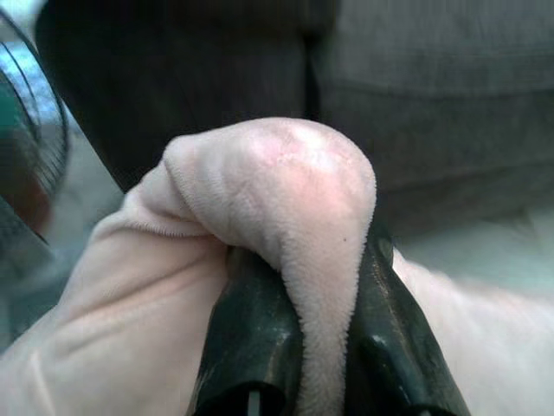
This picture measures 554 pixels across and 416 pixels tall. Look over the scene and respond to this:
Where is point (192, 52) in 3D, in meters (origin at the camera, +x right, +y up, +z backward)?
(-0.065, 0.115, -0.264)

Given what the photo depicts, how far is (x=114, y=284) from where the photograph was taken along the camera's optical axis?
10.0 centimetres

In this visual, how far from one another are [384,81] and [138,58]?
0.203m

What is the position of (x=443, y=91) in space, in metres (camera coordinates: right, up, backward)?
(0.151, 0.104, -0.320)

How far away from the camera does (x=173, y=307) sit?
101 millimetres

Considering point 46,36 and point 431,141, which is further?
point 431,141

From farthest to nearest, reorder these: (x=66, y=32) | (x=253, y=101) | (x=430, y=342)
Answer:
(x=253, y=101)
(x=66, y=32)
(x=430, y=342)

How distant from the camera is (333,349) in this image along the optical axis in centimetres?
5.6

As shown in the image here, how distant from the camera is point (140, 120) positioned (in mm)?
304

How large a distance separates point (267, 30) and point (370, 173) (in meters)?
0.227

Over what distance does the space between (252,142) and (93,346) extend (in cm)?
7.6

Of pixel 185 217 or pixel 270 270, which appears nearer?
pixel 270 270

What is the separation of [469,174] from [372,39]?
20.4cm

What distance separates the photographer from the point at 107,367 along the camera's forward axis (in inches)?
3.80

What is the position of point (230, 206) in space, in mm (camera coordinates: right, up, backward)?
(-9, 0, -65)

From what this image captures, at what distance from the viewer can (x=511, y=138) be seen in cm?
37.1

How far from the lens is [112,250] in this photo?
0.102 metres

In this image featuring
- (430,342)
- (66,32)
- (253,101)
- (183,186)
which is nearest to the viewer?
(430,342)

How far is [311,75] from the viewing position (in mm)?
300

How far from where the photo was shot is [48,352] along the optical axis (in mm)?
101

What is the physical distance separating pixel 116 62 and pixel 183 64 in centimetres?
4.9

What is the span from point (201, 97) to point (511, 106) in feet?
0.987
